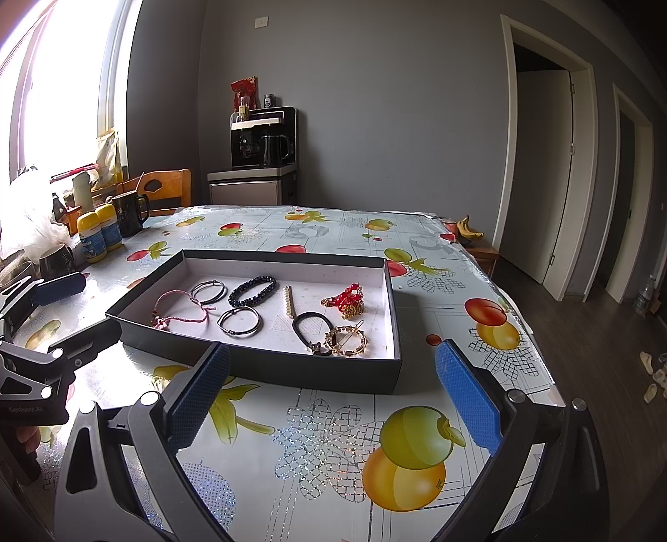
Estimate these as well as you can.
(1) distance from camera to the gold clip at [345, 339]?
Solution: ~9.3 in
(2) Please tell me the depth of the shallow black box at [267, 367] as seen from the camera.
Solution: ~7.1 in
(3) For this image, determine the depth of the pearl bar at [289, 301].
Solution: ~11.2 in
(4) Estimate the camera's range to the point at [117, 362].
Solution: ~7.3 in
